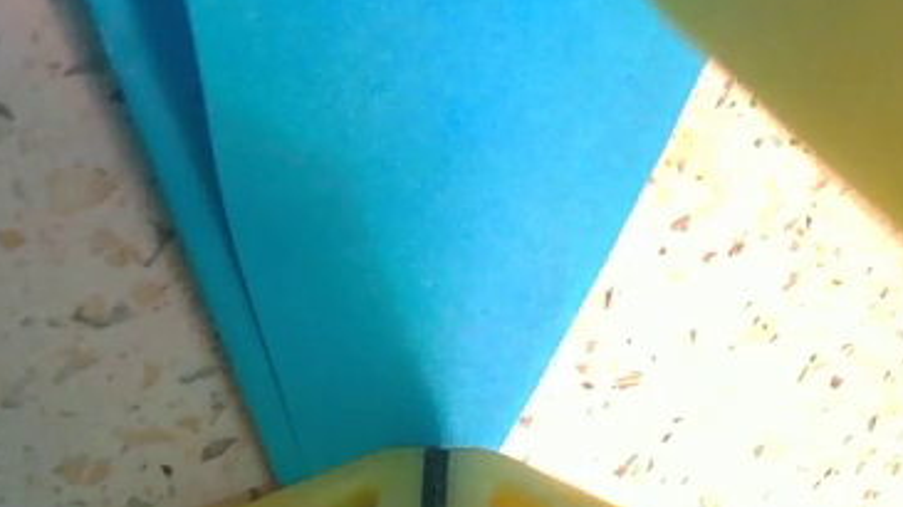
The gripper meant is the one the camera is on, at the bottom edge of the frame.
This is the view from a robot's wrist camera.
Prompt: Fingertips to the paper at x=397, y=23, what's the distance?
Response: 49 millimeters

